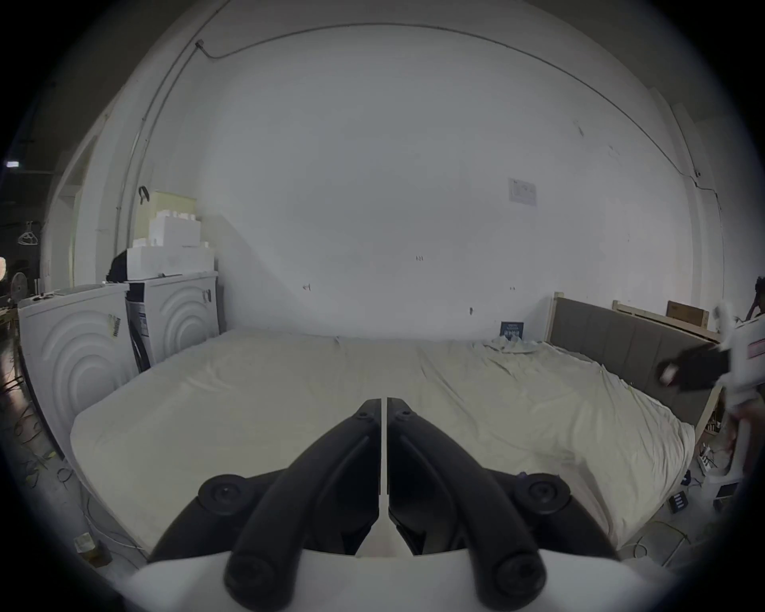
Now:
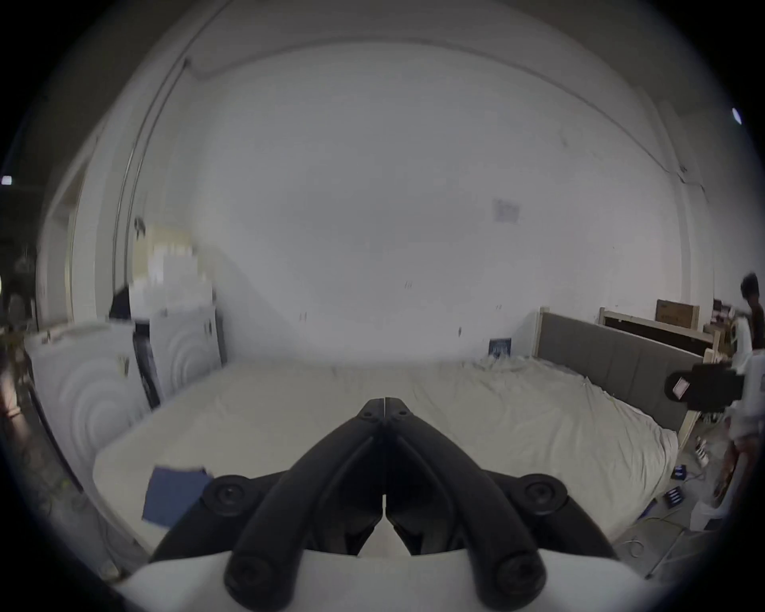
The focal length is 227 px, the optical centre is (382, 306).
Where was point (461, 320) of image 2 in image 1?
[473, 298]
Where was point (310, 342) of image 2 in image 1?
[313, 314]
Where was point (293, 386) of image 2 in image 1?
[292, 356]
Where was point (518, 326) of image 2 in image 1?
[530, 311]
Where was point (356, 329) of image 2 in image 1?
[362, 302]
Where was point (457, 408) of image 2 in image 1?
[469, 386]
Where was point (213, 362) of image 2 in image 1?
[210, 329]
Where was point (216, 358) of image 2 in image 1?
[214, 326]
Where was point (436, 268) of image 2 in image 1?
[449, 241]
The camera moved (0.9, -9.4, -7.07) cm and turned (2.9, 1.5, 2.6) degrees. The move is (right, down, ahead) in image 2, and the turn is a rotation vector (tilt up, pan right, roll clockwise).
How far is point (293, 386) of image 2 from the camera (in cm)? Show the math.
Same point in image 1: (292, 356)
Lens distortion: too large to triangulate
Depth by eye ≈ 97.2 cm
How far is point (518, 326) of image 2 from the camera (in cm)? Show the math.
Same point in image 1: (530, 311)
Lens distortion: too large to triangulate
Depth by eye ≈ 137.8 cm
